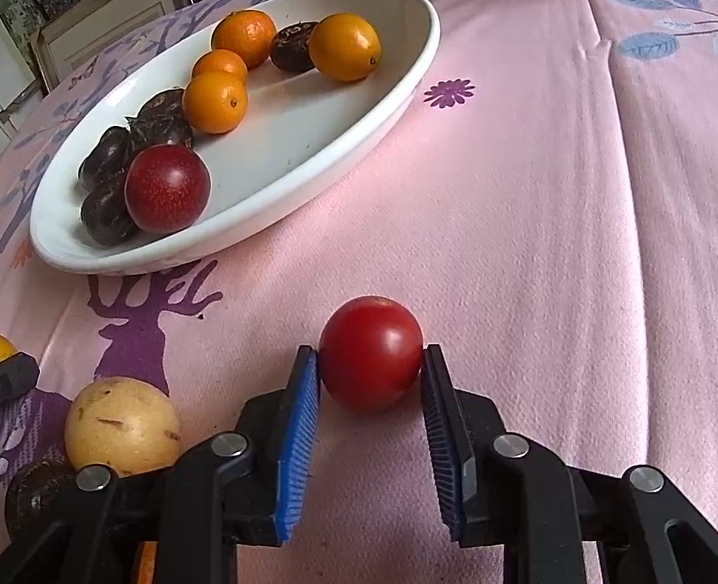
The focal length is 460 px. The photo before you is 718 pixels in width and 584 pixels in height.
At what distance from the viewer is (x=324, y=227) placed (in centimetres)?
17.9

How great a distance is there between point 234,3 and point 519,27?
345mm

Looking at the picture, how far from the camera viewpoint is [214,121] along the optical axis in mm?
222

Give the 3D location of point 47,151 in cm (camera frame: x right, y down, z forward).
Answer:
(-32.5, -13.5, 37.5)

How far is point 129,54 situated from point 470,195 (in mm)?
503

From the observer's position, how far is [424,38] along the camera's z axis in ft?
0.597

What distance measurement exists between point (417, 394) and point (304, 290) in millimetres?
59

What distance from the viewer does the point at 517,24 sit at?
22.5 centimetres

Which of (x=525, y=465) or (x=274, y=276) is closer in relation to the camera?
(x=525, y=465)

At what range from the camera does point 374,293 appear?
0.153 m

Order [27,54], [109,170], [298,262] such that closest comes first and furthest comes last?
[298,262]
[109,170]
[27,54]

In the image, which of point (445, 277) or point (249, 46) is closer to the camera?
point (445, 277)

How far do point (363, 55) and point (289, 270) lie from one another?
11.7 cm

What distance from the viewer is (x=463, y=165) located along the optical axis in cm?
17.3

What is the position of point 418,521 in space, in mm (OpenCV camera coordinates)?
(15, 60, 107)

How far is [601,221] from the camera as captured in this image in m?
0.137

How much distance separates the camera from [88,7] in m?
0.970
